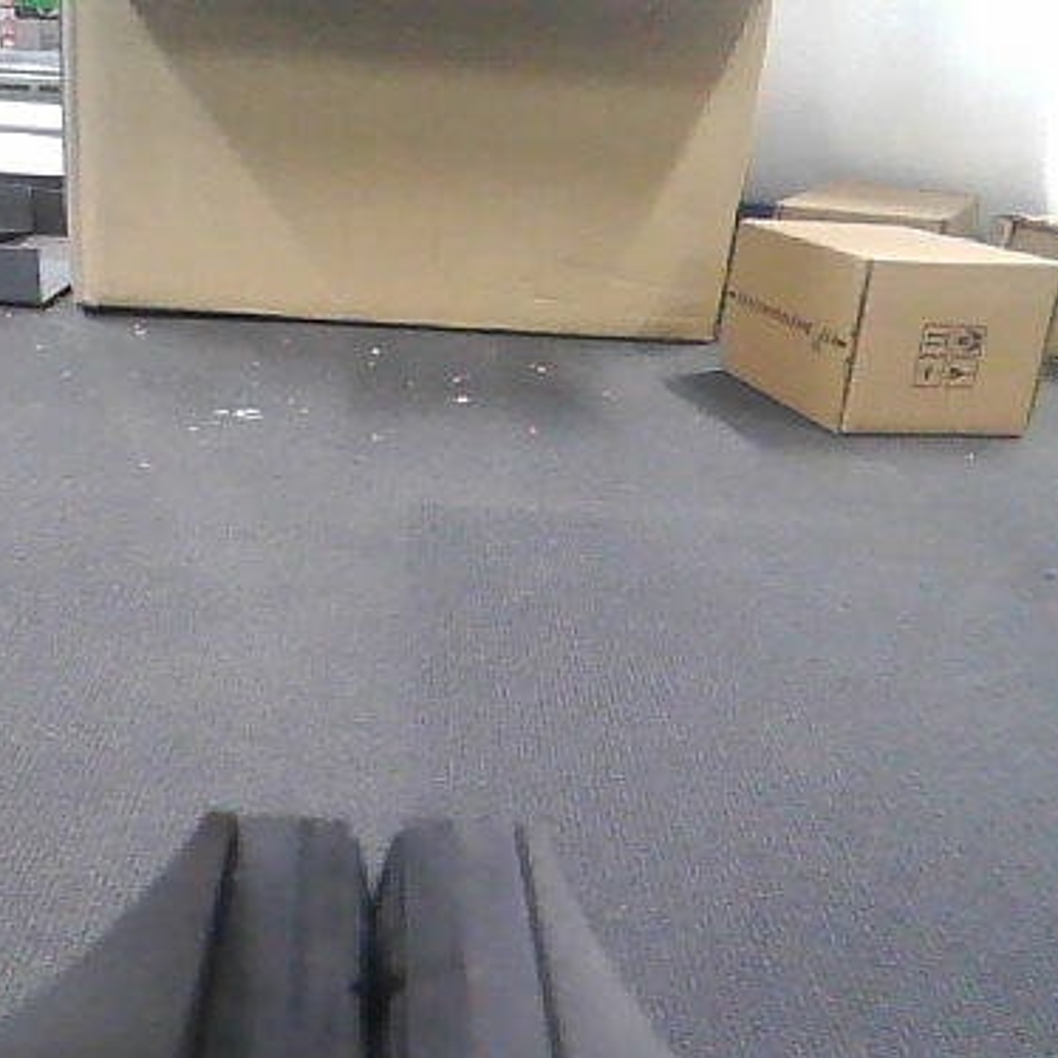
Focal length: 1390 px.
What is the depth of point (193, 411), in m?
0.74
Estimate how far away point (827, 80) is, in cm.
105.1
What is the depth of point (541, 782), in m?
0.41
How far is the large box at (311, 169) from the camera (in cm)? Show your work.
Physical span ~ 43.6 cm
Edge pixels: (77, 169), (742, 169)
Span in the image = 742 - 77 = 665 px
Distance from the camera = focal length * physical span / span in the image = 1390 * 43.6 / 665 = 91.1 cm
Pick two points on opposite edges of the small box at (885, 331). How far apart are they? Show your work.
Physical span ~ 19.1 cm
Edge pixels: (725, 301), (1039, 361)
Span in the image = sqrt((1039 - 725)**2 + (361 - 301)**2) = 320 px
